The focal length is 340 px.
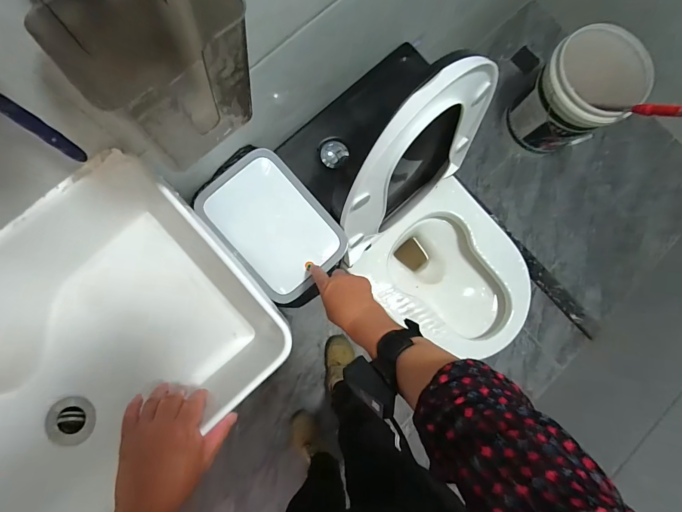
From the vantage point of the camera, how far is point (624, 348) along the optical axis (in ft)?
3.465

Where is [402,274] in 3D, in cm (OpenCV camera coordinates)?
(18.3, 5.4, 102.6)

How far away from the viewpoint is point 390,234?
3.032 ft

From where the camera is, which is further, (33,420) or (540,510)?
(33,420)

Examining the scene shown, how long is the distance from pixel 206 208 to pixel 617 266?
4.746 ft

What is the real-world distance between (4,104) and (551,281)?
143.7cm

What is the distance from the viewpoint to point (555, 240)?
129.9cm

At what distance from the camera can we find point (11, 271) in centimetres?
36.6

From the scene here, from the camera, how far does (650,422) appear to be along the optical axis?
866mm

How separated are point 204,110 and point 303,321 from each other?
0.944 meters

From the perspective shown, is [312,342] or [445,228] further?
[312,342]

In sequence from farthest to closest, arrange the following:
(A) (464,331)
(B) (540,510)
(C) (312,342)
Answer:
(C) (312,342), (A) (464,331), (B) (540,510)

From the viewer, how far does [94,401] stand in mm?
439

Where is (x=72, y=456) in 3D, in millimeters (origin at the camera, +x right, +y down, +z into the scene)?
(-347, 258, 429)

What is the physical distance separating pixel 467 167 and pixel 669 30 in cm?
71.1

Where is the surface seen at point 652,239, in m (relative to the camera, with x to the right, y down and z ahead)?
(1.151, -0.062, 1.290)

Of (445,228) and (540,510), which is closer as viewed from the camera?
(540,510)

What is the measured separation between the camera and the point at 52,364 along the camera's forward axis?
17.16 inches

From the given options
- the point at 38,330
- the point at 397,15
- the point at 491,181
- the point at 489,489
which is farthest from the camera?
the point at 491,181

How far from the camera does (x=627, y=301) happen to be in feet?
4.235

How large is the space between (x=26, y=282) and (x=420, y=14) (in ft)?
2.726

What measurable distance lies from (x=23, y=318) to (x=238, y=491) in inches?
37.31

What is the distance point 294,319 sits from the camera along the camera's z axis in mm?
1162
